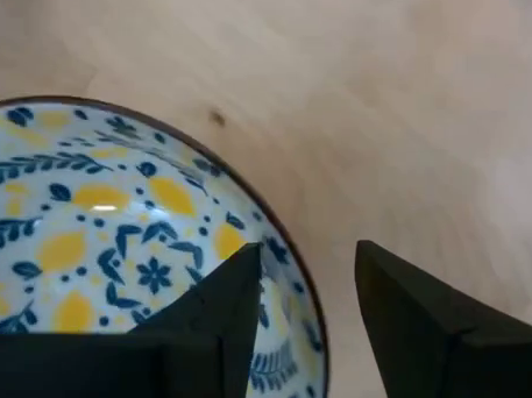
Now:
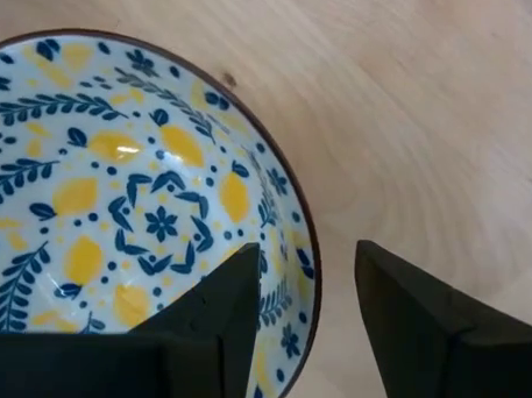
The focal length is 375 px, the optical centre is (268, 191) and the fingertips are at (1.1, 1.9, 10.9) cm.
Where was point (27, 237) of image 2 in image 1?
[10, 299]
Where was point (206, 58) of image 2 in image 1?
[191, 98]
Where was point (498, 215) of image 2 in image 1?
[517, 226]
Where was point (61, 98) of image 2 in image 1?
[39, 157]
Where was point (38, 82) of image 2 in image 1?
[13, 145]
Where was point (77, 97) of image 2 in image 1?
[57, 155]
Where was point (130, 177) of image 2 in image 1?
[119, 228]
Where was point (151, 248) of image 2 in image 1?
[145, 301]
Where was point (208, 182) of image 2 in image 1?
[202, 231]
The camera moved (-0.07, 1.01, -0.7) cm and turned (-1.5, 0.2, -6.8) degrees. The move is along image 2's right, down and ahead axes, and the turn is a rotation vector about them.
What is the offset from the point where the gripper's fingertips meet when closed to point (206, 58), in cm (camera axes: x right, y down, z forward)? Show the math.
Match in image 1: (191, 98)
Lens distortion: small
Corrected for the turn = (191, 98) rotated by (1.5, -0.2, 6.8) degrees = (201, 79)
Shift in y = 79 - 58 = 21 px
Pixels from centre = 79 - 191 = -112 px
Depth = (focal length * move down - pixels from centre * move ahead) / shift = (375 * 1.01 - (-112) * (-0.7)) / 21 = (378.75 - 78.4) / 21 = 300.35 / 21 = 14.3 cm
Right of the camera = (x - centre x) * depth / focal length = (206 - 268) * 14.3 / 375 = -2.4 cm
Down from the camera = (y - centre y) * depth / focal length = (58 - 191) * 14.3 / 375 = -5.1 cm
From the fingertips = (right, down, depth) - fingertips = (-2.4, -5.1, 14.3) - (1.1, 1.9, 10.9) = (-3.5, -7.0, 3.4) cm
Is that point where the fingertips would close? no
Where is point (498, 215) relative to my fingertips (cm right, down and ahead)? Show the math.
Match in image 1: (517, 226)
Lens distortion: small
Corrected for the turn = (517, 226) rotated by (1.5, -0.2, 6.8) degrees = (509, 245)
Shift in y = 245 - 215 = 30 px
Pixels from centre = 245 - 191 = 54 px
Depth = (focal length * move down - pixels from centre * move ahead) / shift = (375 * 1.01 - 54 * (-0.7)) / 30 = (378.75 - (-37.8)) / 30 = 416.55 / 30 = 13.9 cm
Right of the camera ~ 8.7 cm
Down from the camera ~ 0.9 cm
From the fingertips = (right, down, depth) - fingertips = (8.7, 0.9, 13.9) - (1.1, 1.9, 10.9) = (7.6, -1.0, 3.0) cm
Is that point where the fingertips would close? no
